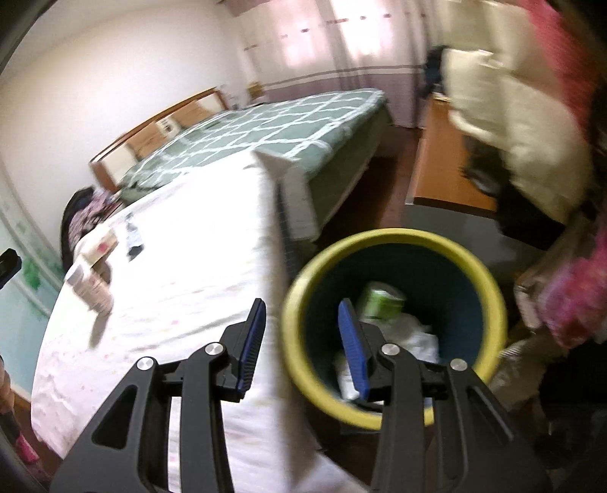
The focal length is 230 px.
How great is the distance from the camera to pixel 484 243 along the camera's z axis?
47.4cm

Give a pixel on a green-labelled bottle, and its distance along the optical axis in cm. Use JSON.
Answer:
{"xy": [381, 302], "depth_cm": 29.7}

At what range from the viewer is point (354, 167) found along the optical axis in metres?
1.29

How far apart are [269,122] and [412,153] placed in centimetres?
139.0

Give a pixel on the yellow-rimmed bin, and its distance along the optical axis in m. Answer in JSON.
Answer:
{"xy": [394, 266], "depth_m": 0.303}

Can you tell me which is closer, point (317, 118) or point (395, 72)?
point (317, 118)

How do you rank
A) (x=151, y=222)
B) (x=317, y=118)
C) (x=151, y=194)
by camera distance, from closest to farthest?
(x=151, y=222) → (x=151, y=194) → (x=317, y=118)

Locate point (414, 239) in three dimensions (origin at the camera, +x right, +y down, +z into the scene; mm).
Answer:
(146, -11, 274)

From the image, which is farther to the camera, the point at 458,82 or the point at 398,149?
the point at 398,149

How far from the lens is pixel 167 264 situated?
0.29m

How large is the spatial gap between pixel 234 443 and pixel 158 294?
0.680ft

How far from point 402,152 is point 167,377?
2437 mm

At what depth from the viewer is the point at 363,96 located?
4.857 feet

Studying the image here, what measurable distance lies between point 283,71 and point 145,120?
1.93 m

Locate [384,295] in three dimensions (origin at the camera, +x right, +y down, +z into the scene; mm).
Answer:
(114, 64, 299)

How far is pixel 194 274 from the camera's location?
0.26 meters

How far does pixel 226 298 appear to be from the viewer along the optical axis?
223 mm

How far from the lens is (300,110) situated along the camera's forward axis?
5.222 ft

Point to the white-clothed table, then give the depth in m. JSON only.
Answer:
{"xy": [182, 273], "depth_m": 0.268}

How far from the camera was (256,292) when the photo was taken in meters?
0.22
